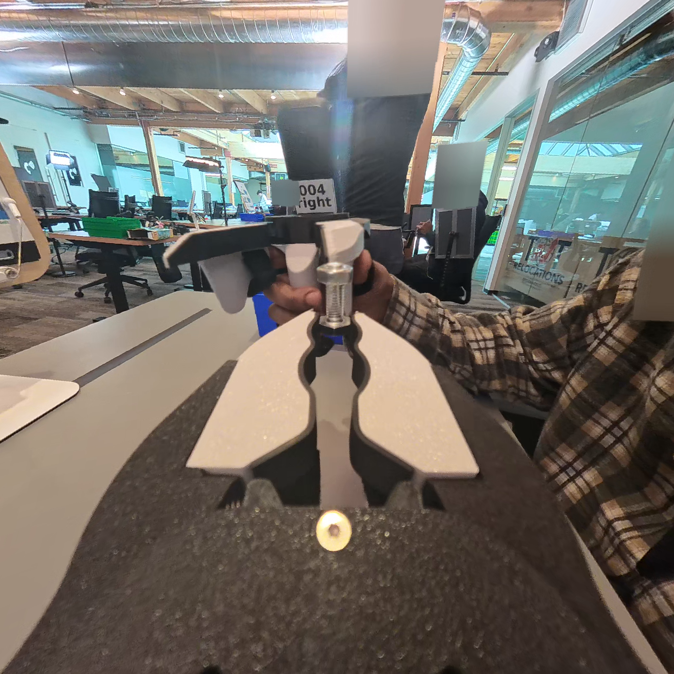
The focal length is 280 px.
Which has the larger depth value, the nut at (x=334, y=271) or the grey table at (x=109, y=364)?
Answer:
The grey table.
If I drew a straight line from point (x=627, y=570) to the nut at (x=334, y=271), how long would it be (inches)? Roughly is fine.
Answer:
About 14 inches.
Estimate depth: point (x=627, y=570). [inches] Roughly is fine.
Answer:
About 9 inches.
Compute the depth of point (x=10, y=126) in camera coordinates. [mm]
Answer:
About 4967 millimeters.
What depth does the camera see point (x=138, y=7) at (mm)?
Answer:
About 3012 millimeters.
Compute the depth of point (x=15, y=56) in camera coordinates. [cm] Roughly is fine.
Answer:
About 386 centimeters.
